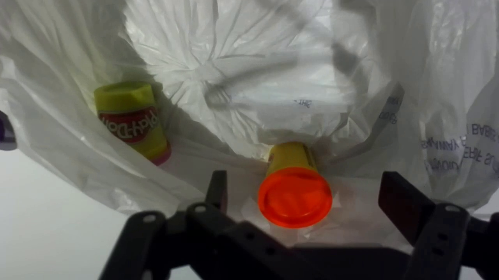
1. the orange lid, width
2.0 inches.
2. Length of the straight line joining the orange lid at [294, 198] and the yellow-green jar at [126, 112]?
5.0 inches.
